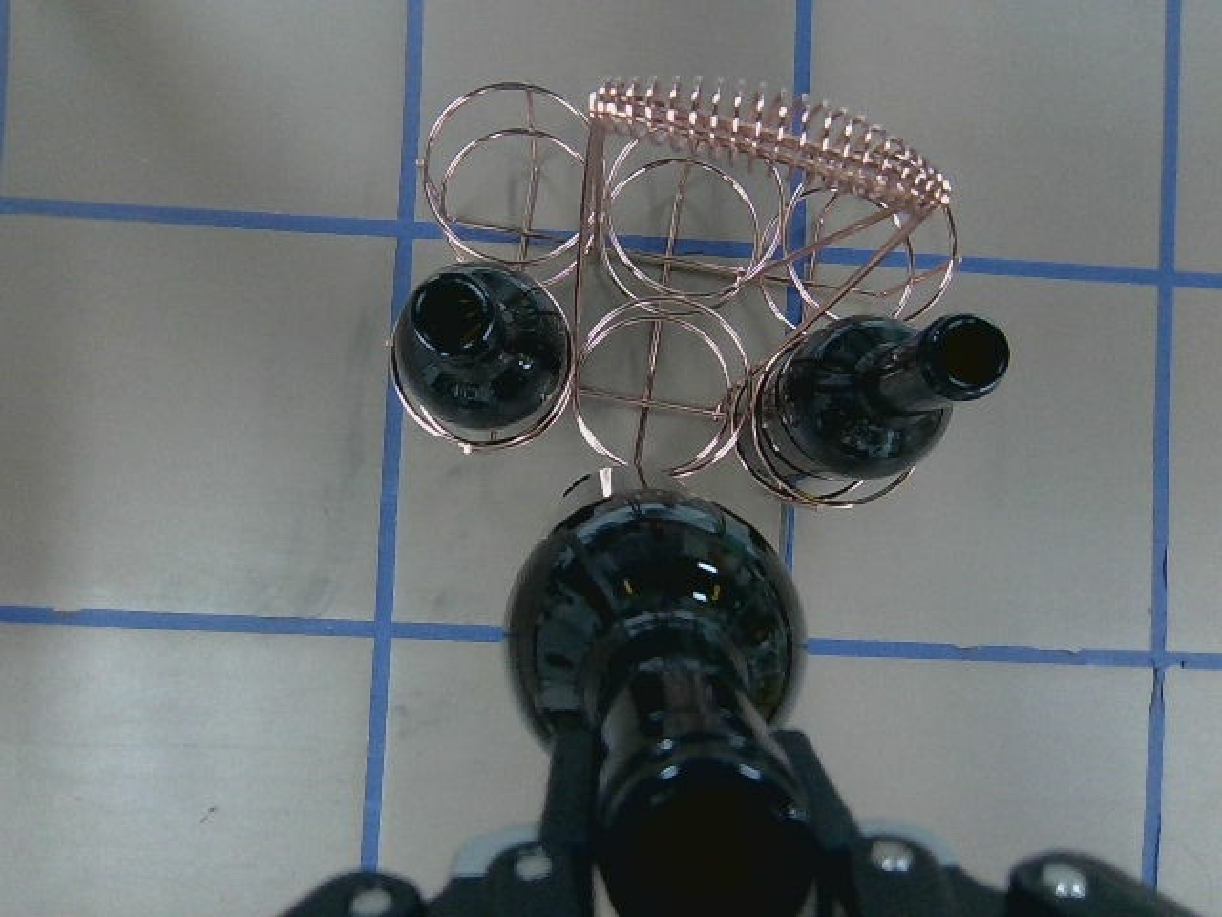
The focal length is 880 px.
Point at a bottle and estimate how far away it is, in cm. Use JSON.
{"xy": [482, 339], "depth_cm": 27.8}
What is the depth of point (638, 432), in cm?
52.8
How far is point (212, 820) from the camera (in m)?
0.512
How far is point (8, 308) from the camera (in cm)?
51.1
